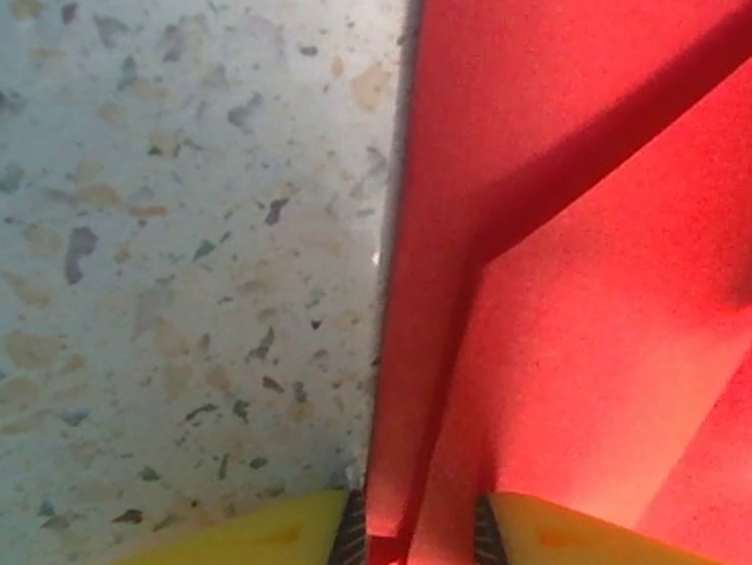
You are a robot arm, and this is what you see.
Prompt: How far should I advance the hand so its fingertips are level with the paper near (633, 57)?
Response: 1.5 cm

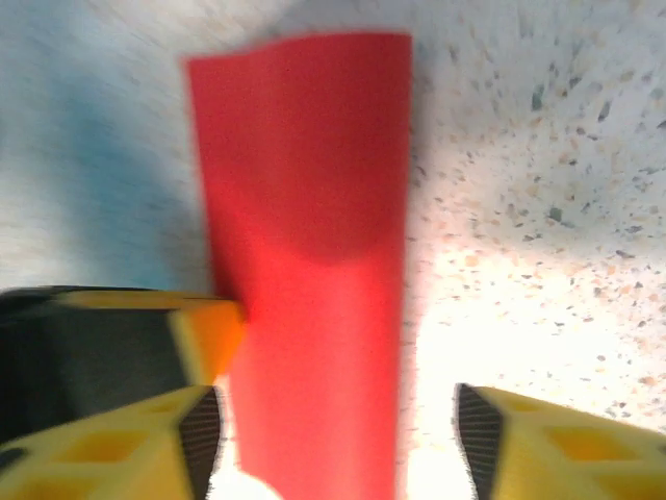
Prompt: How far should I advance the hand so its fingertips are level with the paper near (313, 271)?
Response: 5.5 cm

